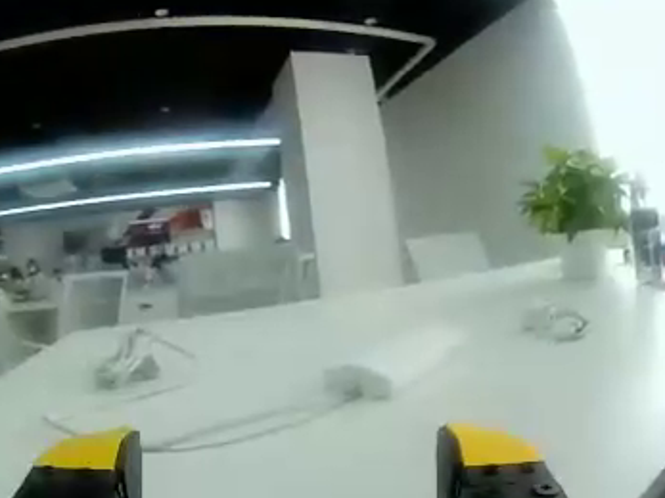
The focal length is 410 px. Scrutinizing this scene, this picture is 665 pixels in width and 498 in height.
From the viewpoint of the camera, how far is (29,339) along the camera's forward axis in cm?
185.9

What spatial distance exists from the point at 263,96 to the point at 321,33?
100.3 cm

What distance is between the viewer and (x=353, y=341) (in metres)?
0.66

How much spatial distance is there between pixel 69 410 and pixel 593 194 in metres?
1.11

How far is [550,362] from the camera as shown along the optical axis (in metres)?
0.41

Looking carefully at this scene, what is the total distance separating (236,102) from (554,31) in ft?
8.94

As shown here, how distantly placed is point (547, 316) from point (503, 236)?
225.0 centimetres

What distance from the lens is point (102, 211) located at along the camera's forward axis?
4152 mm

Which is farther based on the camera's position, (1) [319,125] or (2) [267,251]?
(1) [319,125]

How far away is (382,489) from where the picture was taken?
22.9cm

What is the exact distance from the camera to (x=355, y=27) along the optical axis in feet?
8.51

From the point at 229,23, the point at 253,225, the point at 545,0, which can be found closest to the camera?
the point at 545,0

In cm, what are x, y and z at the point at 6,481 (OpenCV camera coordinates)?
(-24.8, 18.8, 20.1)

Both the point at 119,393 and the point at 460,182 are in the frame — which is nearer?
the point at 119,393

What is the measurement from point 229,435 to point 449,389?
22.4cm

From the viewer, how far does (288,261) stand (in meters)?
1.41

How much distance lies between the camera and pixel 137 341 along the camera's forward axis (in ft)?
1.85

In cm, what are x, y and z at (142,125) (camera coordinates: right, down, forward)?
(-183.9, -122.5, 354.5)

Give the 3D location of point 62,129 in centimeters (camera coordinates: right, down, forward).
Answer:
(-262.5, -119.3, 322.3)

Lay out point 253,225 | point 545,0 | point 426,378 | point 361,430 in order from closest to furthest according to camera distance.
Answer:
point 361,430
point 426,378
point 545,0
point 253,225

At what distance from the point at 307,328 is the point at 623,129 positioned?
199.4 centimetres

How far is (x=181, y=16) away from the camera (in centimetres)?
220.1

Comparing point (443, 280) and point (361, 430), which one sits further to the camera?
point (443, 280)
